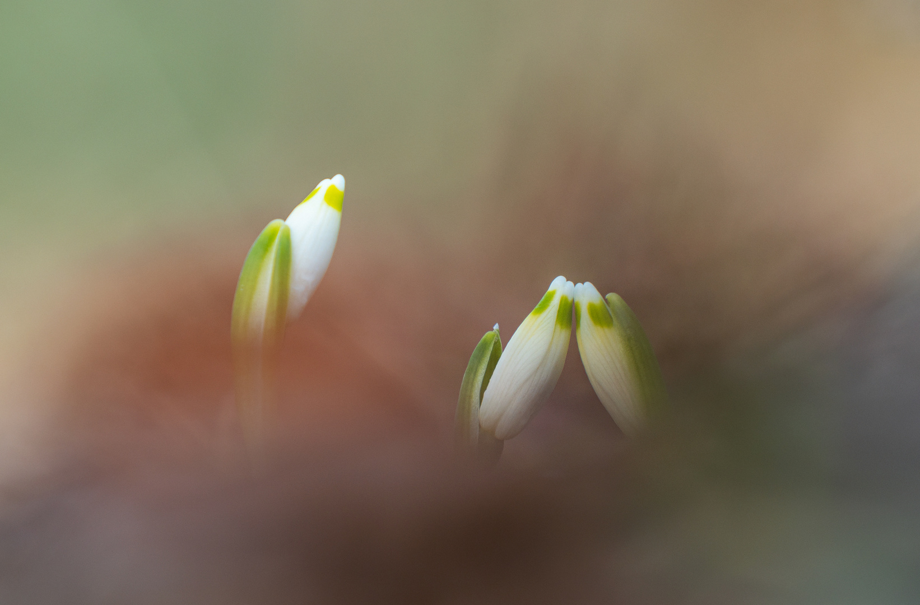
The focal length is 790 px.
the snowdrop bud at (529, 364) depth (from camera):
99 mm
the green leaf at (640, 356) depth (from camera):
96 mm
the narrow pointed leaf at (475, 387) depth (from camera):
104 mm
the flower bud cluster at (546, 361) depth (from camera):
99 mm
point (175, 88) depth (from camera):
139 mm
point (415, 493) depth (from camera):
84 mm
